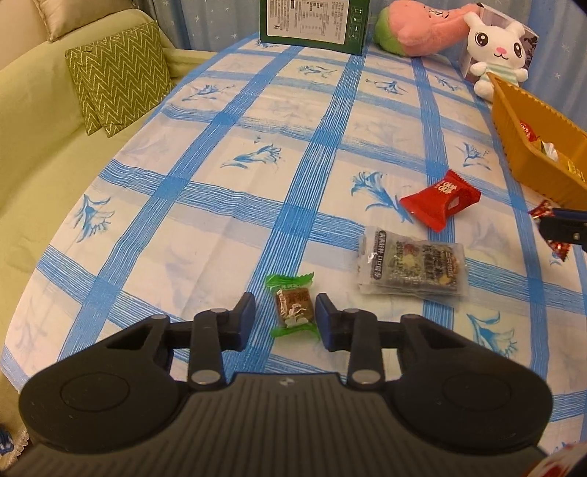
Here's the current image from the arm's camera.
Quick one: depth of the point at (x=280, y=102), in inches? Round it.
Approx. 12 inches.

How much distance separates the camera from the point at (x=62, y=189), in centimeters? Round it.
Approx. 70 centimeters.

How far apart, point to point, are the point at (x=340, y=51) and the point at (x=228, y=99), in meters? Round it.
Approx. 0.27 meters.

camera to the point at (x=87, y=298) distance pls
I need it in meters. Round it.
Approx. 0.17 meters.

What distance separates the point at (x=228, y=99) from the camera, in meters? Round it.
Approx. 0.31 meters.

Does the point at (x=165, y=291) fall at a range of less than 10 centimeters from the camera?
No.

